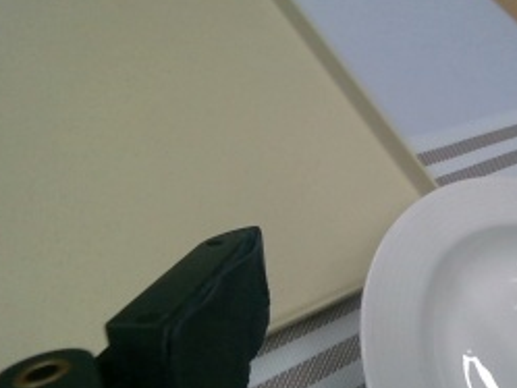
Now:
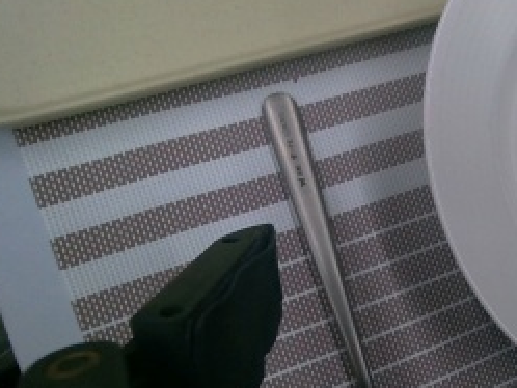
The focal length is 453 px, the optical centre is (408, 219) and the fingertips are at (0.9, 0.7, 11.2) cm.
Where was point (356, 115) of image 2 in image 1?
[302, 385]
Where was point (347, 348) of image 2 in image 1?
out of view
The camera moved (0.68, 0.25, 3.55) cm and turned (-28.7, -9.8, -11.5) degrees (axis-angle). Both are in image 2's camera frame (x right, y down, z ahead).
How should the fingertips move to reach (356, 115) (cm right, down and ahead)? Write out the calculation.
In image 1: (302, 385)
Lens distortion: small
With the camera's turn undone = (302, 385) rotated by (28.7, 9.8, 11.5) degrees = (379, 135)
Shift in x = 379 - 356 = 23 px
Pixels from centre = 379 - 408 = -29 px
Depth = (focal length * move right - pixels from centre * move ahead) / shift = (453 * 0.68 - (-29) * 3.55) / 23 = (308.04 - (-102.95)) / 23 = 410.99 / 23 = 17.9 cm
Right of the camera = (x - centre x) * depth / focal length = (356 - 408) * 17.9 / 453 = -2.1 cm
Down from the camera = (y - centre y) * depth / focal length = (115 - 219) * 17.9 / 453 = -4.1 cm
Offset = (right, down, depth) - fingertips = (-2.1, -4.1, 17.9) - (0.9, 0.7, 11.2) = (-3.0, -4.8, 6.7) cm
Would closing now pinch that exact spot? no
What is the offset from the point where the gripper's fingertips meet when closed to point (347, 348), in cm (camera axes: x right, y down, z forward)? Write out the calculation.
In image 1: out of view, so can't triangulate
Depth by eye: about 17.4 cm
Right of the camera = (x - centre x) * depth / focal length = (347 - 408) * 17.4 / 453 = -2.3 cm
Down from the camera = (y - centre y) * depth / focal length = (348 - 219) * 17.4 / 453 = 5.0 cm
Offset = (right, down, depth) - fingertips = (-2.3, 5.0, 17.4) - (0.9, 0.7, 11.2) = (-3.2, 4.3, 6.2) cm
Would closing now pinch that exact spot? no
